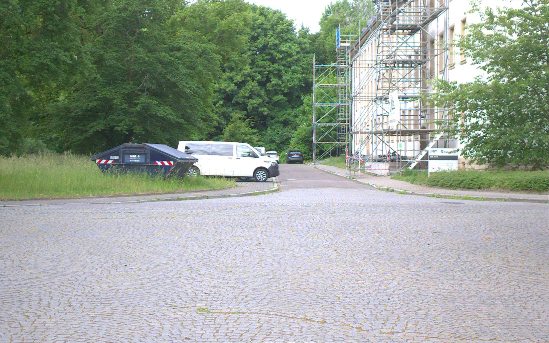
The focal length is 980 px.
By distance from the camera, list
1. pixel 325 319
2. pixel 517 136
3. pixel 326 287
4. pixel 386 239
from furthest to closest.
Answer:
pixel 517 136 > pixel 386 239 > pixel 326 287 > pixel 325 319

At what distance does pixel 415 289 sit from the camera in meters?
10.7

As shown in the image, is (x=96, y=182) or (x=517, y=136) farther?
(x=517, y=136)

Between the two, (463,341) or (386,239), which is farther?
(386,239)

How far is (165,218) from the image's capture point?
20733mm

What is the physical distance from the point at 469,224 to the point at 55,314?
12.4 meters

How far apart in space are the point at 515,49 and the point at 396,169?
693 inches

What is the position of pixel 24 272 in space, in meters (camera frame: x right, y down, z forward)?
(-3.04, 1.28, 12.02)

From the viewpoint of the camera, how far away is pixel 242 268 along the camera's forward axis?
40.3ft

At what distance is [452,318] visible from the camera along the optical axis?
8806 millimetres

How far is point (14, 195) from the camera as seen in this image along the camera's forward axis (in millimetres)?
29754

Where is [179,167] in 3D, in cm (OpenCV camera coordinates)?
(-328, -3, 3467)

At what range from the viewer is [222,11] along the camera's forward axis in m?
76.9

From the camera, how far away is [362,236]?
55.6 ft

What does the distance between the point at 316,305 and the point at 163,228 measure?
373 inches

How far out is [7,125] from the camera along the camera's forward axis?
4891cm

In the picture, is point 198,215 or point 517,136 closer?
point 198,215

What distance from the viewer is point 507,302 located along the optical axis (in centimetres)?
991

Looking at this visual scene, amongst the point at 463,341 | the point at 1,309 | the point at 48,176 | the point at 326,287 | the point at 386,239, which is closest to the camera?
the point at 463,341

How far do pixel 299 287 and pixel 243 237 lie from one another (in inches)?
246

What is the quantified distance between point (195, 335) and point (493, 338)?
243 cm

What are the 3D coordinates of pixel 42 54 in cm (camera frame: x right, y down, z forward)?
(-1269, -621, 5392)

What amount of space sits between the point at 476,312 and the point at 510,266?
3771mm
